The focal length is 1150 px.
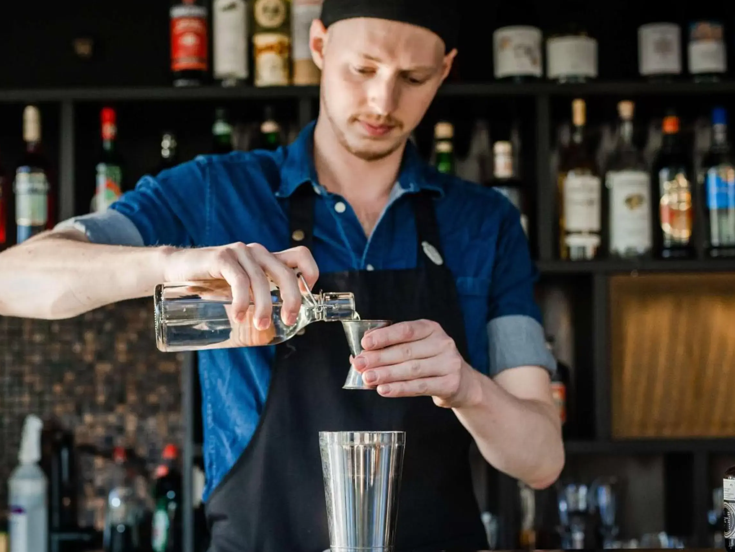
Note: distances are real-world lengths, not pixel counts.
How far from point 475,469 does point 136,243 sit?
1246mm

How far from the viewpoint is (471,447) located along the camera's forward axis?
263cm

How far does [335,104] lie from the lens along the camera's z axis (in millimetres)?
1761

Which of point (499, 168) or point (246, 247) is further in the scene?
point (499, 168)

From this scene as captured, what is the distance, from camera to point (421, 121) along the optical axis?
8.71 ft

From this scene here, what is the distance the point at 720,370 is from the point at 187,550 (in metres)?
1.22

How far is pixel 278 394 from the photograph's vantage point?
1.68 metres

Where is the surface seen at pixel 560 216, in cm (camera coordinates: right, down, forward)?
(43, -13, 259)

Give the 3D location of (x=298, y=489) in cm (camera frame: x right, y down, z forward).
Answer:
(-10, 31, 164)

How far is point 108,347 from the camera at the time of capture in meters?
2.74

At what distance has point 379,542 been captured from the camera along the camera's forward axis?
1199 mm

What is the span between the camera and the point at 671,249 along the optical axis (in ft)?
8.36

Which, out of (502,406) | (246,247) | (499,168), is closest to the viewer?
(246,247)

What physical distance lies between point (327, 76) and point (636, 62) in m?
1.22

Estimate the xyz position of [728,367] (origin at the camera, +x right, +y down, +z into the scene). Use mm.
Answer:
(792, 202, 2537)

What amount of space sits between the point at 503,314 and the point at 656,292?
0.78 m

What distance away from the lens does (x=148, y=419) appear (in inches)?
107

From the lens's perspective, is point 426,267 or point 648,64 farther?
point 648,64

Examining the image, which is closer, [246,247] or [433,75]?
[246,247]

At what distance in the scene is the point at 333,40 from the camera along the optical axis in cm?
181

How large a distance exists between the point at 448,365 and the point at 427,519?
41 centimetres

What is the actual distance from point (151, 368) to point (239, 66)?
752mm

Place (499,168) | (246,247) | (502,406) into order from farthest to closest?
1. (499,168)
2. (502,406)
3. (246,247)
